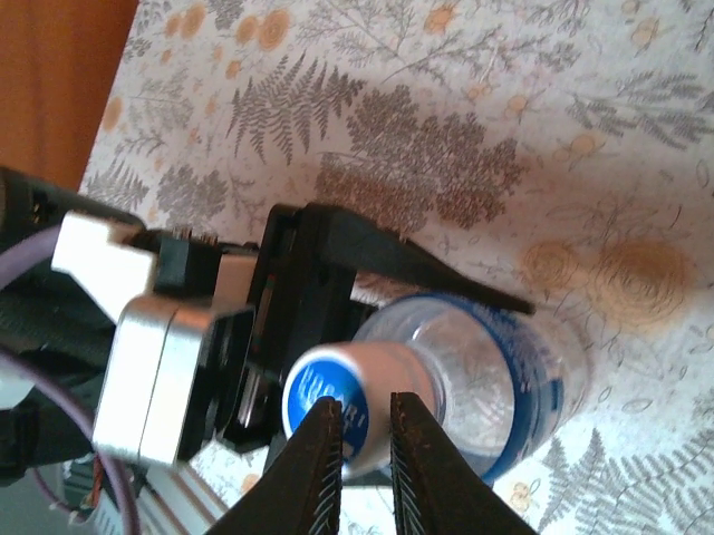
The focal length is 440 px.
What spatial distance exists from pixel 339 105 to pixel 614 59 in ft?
0.605

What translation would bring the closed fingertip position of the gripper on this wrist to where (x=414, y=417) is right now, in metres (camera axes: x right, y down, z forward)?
(0.008, -0.006, -0.018)

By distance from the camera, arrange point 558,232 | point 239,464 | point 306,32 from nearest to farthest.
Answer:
point 558,232, point 239,464, point 306,32

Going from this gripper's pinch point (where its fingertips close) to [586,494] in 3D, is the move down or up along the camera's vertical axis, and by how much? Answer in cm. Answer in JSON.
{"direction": "down", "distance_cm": 7.5}

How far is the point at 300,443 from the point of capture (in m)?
0.070

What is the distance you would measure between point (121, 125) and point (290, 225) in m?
0.488

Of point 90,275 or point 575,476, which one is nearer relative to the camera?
point 90,275

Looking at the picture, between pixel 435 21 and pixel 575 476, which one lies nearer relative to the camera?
pixel 575 476

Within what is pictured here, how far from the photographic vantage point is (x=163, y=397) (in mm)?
103

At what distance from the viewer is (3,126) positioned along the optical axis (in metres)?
0.552

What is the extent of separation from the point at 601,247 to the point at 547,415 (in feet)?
0.389

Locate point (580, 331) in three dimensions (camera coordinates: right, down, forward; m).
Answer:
(0.112, 0.030, 0.218)

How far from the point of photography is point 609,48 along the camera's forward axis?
0.229 metres

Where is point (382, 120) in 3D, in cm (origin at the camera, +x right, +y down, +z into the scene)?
(1.7, -10.7, 30.8)

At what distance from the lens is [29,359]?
208 mm

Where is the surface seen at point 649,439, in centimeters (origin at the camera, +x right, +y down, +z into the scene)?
(13.2, 7.6, 19.5)

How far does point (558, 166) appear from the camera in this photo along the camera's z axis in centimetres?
23.5

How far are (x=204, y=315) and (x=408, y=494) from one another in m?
0.063

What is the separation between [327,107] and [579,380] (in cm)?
26.1

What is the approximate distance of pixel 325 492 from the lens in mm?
64

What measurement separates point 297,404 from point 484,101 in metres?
0.231

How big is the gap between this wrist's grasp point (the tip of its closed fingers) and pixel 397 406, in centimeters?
1.5

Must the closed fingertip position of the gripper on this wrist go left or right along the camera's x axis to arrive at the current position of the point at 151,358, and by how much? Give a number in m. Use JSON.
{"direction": "left", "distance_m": 0.052}

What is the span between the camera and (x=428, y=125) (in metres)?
0.286

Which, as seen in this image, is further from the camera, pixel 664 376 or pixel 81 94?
pixel 81 94

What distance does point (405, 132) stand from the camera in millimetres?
296

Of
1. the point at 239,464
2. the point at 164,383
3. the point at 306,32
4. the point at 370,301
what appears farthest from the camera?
the point at 306,32
